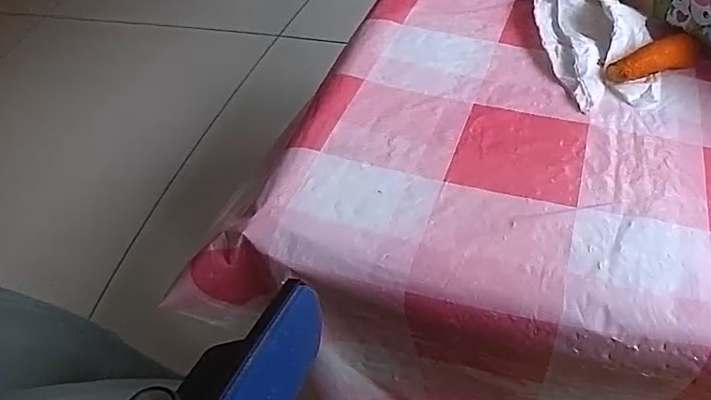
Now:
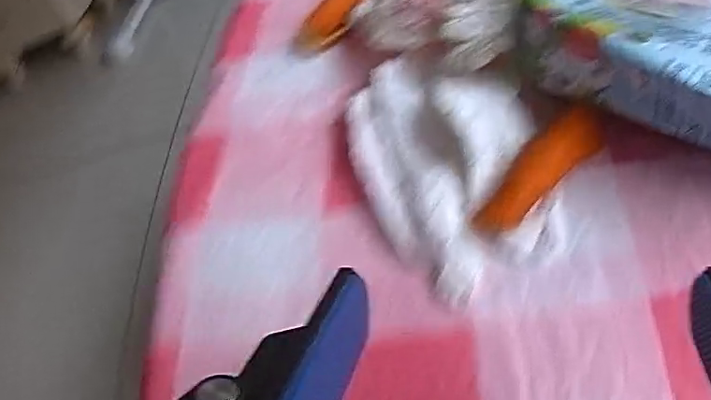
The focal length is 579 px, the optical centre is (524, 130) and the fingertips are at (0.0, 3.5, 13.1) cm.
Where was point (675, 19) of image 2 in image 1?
out of view
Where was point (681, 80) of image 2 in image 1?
out of view
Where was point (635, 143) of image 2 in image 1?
out of view
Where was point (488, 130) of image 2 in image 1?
[627, 27]
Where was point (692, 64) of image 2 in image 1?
out of view
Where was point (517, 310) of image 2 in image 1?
[619, 125]
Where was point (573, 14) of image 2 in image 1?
out of view
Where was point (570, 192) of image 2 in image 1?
[667, 81]
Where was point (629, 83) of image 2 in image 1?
out of view
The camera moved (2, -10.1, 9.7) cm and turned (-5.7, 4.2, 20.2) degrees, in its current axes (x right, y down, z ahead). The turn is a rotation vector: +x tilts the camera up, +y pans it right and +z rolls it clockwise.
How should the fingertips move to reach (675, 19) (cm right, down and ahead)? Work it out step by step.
Same point in image 1: out of view, so can't triangulate
Depth ≈ 20.5 cm
Right of the camera ≈ 5.6 cm
Down from the camera ≈ -4.1 cm
From the fingertips = (right, down, depth) - fingertips = (5.6, -4.1, 20.5) - (0.0, 3.5, 13.1) = (5.6, -7.6, 7.4) cm
Would closing now pinch that exact spot? no
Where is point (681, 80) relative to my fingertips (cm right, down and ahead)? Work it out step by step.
Same point in image 1: out of view, so can't triangulate
Depth ≈ 18.6 cm
Right of the camera ≈ 5.2 cm
Down from the camera ≈ -1.6 cm
From the fingertips = (right, down, depth) - fingertips = (5.2, -1.6, 18.6) - (0.0, 3.5, 13.1) = (5.2, -5.1, 5.5) cm
Would closing now pinch that exact spot? no
